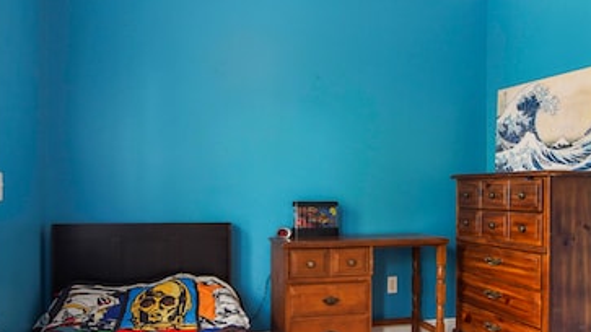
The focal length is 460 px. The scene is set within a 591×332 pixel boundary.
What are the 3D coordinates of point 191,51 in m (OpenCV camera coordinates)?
(-0.70, -0.77, 3.12)

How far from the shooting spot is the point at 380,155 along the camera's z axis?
11.3 ft

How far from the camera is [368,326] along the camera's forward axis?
2.86 metres

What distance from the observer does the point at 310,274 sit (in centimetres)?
278

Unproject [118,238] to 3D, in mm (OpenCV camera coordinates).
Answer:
(-1121, 462, 2872)

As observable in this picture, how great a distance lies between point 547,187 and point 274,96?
1.80 m

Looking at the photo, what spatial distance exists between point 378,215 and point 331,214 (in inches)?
17.6

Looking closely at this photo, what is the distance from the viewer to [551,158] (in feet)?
9.85

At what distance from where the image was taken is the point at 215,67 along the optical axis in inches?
124

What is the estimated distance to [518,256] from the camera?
269 centimetres

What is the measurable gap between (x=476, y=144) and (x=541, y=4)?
1.07 m

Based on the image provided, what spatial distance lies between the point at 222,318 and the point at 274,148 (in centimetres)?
123

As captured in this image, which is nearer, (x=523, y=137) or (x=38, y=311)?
(x=38, y=311)

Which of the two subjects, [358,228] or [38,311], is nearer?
[38,311]

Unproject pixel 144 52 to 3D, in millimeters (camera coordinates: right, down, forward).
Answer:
(-994, -737, 3043)

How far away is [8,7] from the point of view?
6.90 feet

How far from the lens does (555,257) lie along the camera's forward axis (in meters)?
2.51

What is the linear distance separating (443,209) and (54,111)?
2.83 m

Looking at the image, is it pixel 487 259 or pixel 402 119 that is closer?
pixel 487 259

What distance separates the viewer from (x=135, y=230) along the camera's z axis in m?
2.90

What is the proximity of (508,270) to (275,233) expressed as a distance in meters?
1.50
